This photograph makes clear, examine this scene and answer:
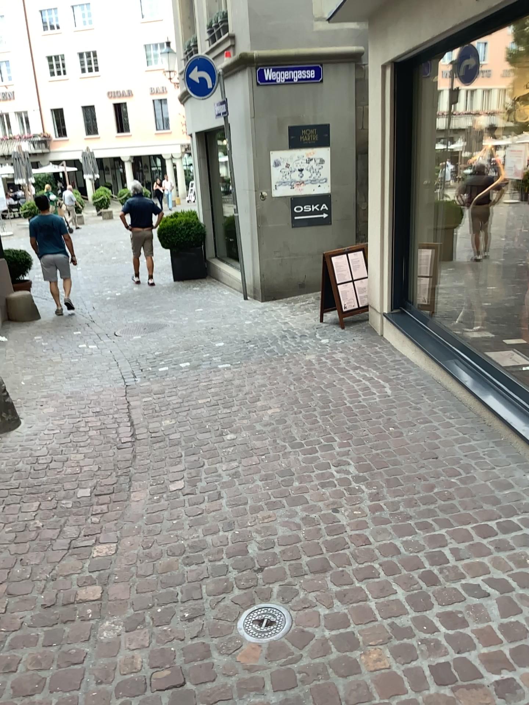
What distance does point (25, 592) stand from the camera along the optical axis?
2.46 metres

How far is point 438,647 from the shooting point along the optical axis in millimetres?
2010

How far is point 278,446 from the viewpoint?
367 centimetres

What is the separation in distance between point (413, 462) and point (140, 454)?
1.68 m

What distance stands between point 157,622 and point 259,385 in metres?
2.65

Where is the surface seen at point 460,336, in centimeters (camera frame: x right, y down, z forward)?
(158, -7, 472)

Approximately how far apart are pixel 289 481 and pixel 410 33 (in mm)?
3615

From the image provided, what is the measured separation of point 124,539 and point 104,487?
0.58 metres

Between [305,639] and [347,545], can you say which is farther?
[347,545]

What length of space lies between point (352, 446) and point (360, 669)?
1.70 metres

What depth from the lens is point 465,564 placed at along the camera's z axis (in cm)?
240

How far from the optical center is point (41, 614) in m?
2.33

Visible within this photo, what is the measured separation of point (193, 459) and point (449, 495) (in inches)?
59.6

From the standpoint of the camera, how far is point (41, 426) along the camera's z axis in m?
4.23

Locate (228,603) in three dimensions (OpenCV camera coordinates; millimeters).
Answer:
(-138, 1027, 2332)

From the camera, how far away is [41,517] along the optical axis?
9.93 feet

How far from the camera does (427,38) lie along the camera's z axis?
4.27 m

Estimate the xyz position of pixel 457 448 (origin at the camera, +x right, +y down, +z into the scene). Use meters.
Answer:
(1.12, 0.60, 3.40)

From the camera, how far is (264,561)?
8.40 ft

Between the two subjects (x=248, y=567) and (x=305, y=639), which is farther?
(x=248, y=567)
